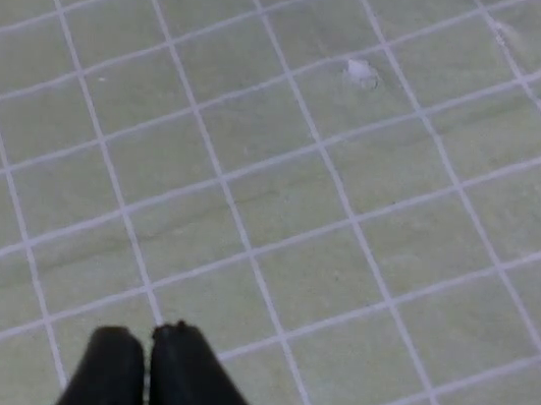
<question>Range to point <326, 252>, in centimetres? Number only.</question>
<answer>40.6</answer>
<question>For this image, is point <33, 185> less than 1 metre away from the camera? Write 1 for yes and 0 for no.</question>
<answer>1</answer>
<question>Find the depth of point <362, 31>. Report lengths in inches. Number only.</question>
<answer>17.7</answer>
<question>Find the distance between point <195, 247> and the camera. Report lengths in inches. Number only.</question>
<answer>16.0</answer>
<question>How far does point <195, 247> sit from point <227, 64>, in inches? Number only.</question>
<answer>3.7</answer>
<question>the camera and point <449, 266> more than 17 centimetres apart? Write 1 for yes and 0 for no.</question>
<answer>1</answer>
